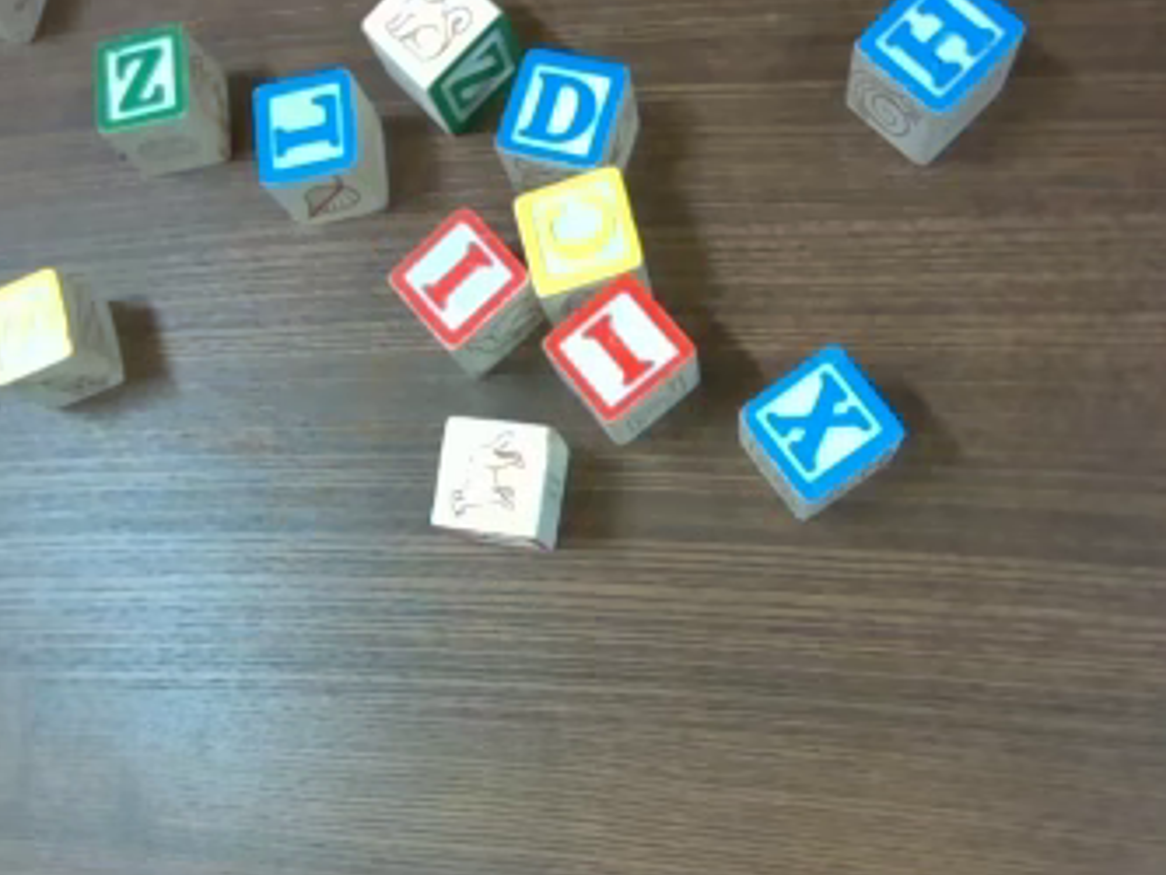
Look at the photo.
Input: To stop the blue-lettered cube @ (929,68) from being pushed sideways into the airplane cube @ (323,159), which side of the blue-lettered cube @ (929,68) should a stopper go on, right or left, as the camera sees it?
Output: left
Input: Copying the photo's arrangement of the airplane cube @ (323,159) and the blue-lettered cube @ (929,68) onto a shelf, which side would the blue-lettered cube @ (929,68) occupy, left or right?
Output: right
Input: Is the pixel column number of the blue-faced cube @ (821,432) lower than that of the image's centre column?
Output: no
Input: After a quarter turn to the right, which edge would the blue-faced cube @ (821,432) be closer to, the bottom or top?
Output: bottom
Input: If you index the photo as a matrix with rows counted from the top, does the airplane cube @ (323,159) sit in an earlier row than the blue-faced cube @ (821,432)?
Output: yes
